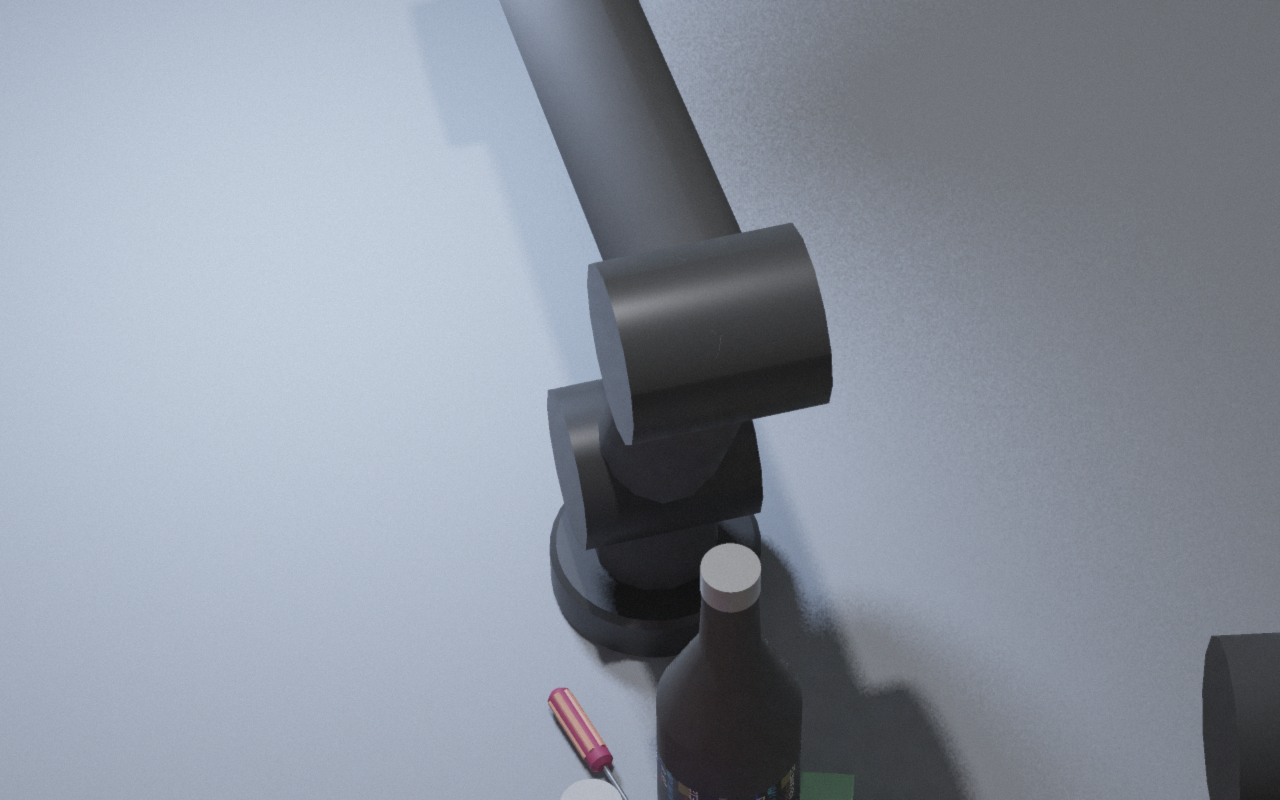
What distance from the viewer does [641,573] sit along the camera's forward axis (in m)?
2.257

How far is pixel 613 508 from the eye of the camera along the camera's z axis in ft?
7.157

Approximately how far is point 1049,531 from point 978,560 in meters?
0.048

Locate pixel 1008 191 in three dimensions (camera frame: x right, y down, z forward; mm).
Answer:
(235, -133, 2503)

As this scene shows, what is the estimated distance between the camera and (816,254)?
2.472 metres

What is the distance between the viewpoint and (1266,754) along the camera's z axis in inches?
71.39

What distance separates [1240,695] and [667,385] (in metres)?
0.317

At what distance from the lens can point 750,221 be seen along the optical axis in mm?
2490

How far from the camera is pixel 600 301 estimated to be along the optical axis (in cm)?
195.3

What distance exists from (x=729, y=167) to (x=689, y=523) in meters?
0.379

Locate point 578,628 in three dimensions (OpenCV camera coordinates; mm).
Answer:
(-36, 133, 2287)

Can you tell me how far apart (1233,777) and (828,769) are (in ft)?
1.427

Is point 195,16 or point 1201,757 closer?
point 1201,757

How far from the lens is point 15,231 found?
8.175 ft

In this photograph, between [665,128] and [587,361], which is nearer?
[665,128]

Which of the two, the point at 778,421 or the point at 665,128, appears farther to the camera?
the point at 778,421

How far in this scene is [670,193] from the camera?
199.4 cm
